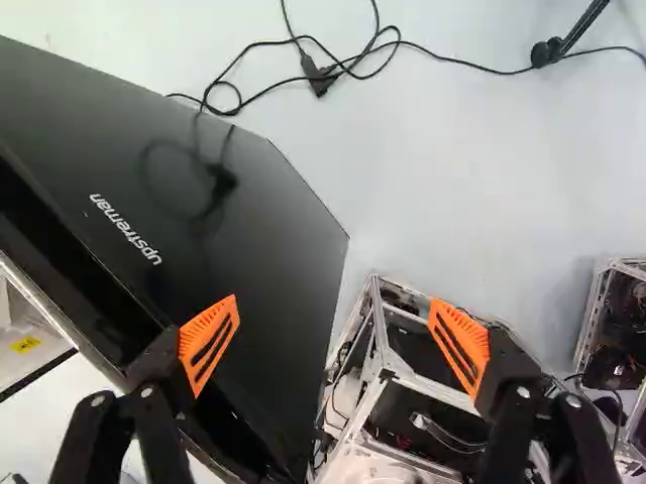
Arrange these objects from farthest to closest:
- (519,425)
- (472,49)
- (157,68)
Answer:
(157,68) > (472,49) > (519,425)

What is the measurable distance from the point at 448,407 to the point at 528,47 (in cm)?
103.5

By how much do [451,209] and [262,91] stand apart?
781mm

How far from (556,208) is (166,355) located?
1138mm

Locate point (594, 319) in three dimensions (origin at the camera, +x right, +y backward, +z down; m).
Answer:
(0.943, -0.847, 0.243)

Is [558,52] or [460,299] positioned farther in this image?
[460,299]

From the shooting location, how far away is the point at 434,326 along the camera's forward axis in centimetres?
17.2

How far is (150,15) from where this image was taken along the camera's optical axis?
0.796 meters

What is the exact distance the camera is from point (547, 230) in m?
0.853

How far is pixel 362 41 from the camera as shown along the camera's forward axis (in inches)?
29.91

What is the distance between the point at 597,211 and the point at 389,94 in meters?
0.829

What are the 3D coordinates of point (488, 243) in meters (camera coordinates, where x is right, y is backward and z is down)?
(0.571, -0.885, -0.031)

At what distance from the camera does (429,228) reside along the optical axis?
89.3 centimetres

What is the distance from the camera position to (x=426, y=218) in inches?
34.84

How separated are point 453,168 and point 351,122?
0.386 meters

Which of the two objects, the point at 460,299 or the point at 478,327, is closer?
the point at 478,327

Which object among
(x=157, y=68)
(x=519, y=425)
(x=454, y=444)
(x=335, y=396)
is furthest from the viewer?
(x=157, y=68)

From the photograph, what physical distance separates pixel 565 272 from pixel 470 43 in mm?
859

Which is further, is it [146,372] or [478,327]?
[478,327]

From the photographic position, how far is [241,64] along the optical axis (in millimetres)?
812

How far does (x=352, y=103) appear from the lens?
0.811m

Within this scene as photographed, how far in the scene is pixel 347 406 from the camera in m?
0.594

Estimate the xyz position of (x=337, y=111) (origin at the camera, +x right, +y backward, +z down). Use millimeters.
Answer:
(17, -822, -479)
